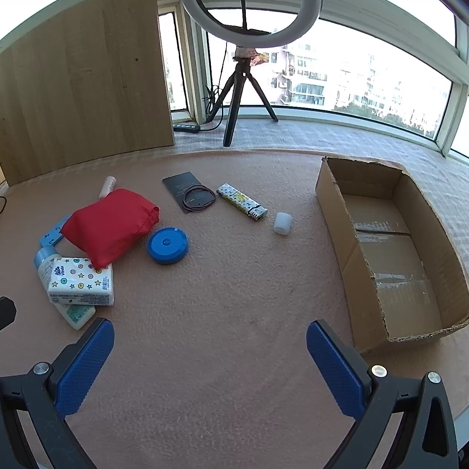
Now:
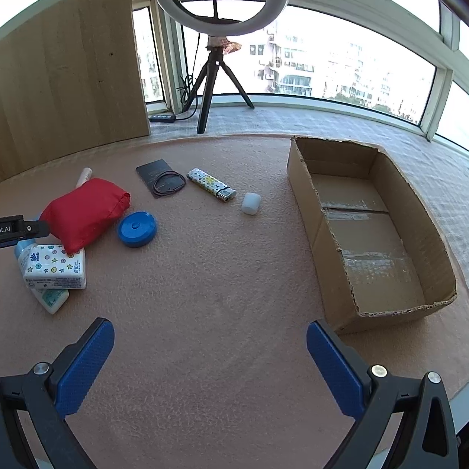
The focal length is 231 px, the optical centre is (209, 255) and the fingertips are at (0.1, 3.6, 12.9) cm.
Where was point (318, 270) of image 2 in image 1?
[348, 293]
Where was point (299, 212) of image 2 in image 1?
[329, 234]
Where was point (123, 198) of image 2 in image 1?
[153, 213]
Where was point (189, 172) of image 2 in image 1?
[219, 187]
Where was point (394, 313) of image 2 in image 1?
[418, 337]
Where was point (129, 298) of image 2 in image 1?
[162, 317]
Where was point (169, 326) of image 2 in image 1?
[203, 347]
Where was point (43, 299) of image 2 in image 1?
[68, 314]
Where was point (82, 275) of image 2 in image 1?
[110, 291]
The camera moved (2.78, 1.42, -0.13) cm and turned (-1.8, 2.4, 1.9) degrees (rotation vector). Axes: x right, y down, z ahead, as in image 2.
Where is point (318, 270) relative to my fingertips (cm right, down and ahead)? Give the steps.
In image 1: (348, 293)
Lens distortion: too large to triangulate
Depth by eye ~ 22.3 cm
Right of the camera ~ 11.5 cm
Down from the camera ~ 1.6 cm
From the fingertips = (right, down, depth) - fingertips = (11.5, 1.6, 22.3) - (0.1, 3.6, 12.9) = (11.4, -2.0, 9.4) cm
Between the fingers? no
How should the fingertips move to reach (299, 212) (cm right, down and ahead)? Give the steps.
In image 1: (329, 234)
Lens distortion: too large to triangulate
Depth by eye ~ 28.3 cm
Right of the camera ~ 11.9 cm
Down from the camera ~ -5.5 cm
From the fingertips = (right, down, depth) - fingertips = (11.9, -5.5, 28.3) - (0.1, 3.6, 12.9) = (11.8, -9.1, 15.4) cm
Between the fingers? no
